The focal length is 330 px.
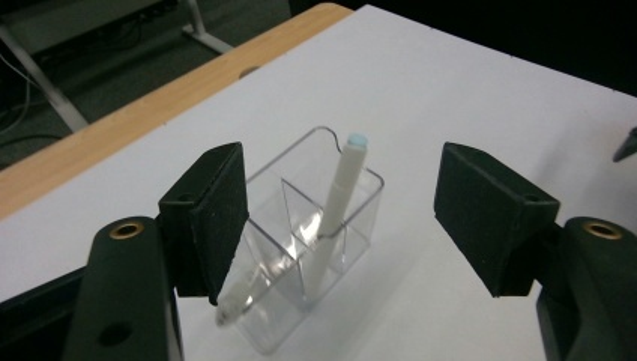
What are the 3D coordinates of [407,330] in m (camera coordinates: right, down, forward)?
(0.068, 0.112, 0.241)

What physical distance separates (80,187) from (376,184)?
31.3 cm

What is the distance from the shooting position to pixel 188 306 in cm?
25.8

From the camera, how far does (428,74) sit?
435mm

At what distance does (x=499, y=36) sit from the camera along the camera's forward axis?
669 millimetres

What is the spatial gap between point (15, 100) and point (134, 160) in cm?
157.3

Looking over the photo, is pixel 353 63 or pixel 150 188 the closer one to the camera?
pixel 150 188

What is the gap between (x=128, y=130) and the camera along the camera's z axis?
1.343 ft

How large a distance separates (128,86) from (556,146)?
64.29 inches

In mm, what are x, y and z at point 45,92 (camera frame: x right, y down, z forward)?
(-1112, -358, 1323)

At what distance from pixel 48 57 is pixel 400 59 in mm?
1862

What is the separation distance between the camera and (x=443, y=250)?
0.923ft

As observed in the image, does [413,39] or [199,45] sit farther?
[199,45]

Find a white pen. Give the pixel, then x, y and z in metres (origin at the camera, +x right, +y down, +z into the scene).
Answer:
(338, 203), at (0.013, 0.014, 0.191)

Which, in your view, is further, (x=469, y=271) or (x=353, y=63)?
(x=353, y=63)

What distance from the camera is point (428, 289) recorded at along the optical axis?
0.854ft

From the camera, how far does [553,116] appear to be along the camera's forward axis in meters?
0.376

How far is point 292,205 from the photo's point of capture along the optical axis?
24.5 cm
